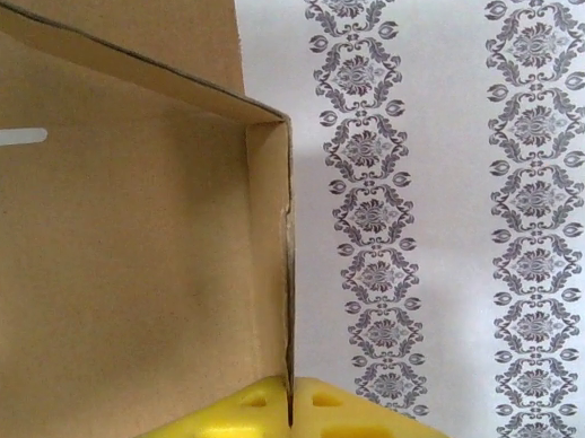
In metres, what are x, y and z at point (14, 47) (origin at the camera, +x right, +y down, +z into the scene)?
(-0.069, -0.042, 0.109)

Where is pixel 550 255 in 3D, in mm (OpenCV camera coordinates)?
(219, 31, 378)

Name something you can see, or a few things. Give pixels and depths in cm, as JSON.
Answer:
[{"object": "paper box", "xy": [92, 273], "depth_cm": 11.8}]

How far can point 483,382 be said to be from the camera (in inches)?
16.59

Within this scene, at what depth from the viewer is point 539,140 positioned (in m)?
0.36

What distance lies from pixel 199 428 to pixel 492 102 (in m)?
0.36

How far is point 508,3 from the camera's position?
0.33m

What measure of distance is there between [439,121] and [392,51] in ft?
0.22

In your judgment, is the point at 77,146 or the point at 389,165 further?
the point at 389,165

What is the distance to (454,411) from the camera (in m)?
0.44

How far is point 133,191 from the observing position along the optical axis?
116 millimetres

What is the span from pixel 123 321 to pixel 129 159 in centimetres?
4.4

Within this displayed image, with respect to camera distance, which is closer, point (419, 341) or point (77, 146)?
point (77, 146)

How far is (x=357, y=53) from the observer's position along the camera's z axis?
36.1 centimetres

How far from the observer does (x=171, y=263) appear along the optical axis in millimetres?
119

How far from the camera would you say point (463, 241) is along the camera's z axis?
388mm

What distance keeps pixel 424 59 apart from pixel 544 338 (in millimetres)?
268

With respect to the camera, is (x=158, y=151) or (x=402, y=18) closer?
(x=158, y=151)
